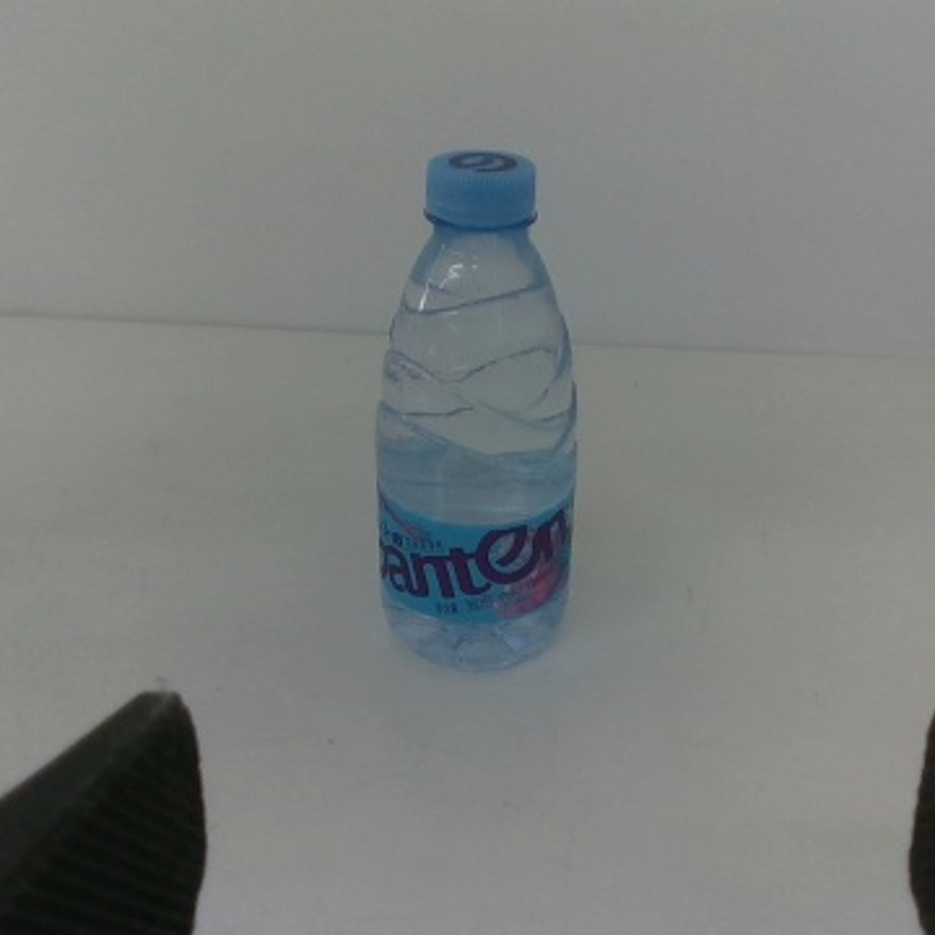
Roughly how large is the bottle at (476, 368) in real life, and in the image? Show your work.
True span ~ 16.6 cm
Edge pixels: (476, 151), (476, 668)
Span in pixels = 668 - 151 = 517 px
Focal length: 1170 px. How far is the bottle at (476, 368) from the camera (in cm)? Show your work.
Depth = focal length * true span / span in pixels = 1170 * 16.6 / 517 = 37.6 cm
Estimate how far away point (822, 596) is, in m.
0.442
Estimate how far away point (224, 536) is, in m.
0.458
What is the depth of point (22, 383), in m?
0.567
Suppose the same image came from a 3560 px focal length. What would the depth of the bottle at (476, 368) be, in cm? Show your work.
Depth = focal length * true span / span in pixels = 3560 * 16.6 / 517 = 114.3 cm
